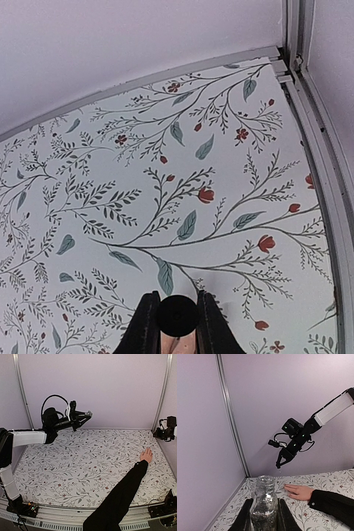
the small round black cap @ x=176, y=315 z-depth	2.9 inches.
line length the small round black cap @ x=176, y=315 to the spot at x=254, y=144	8.1 inches.
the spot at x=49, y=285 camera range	10.2 inches.
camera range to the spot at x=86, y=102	13.7 inches.
